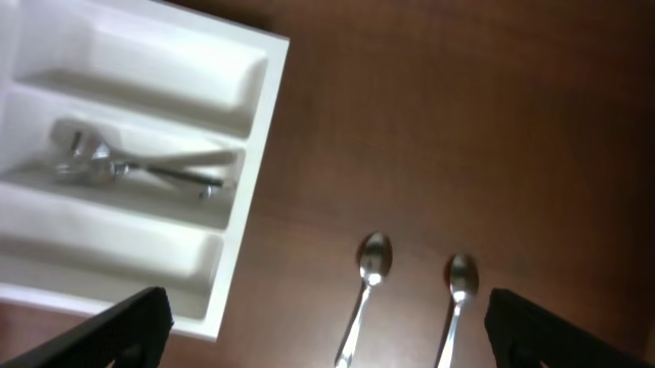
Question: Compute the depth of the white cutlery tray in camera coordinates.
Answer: 38.8 cm

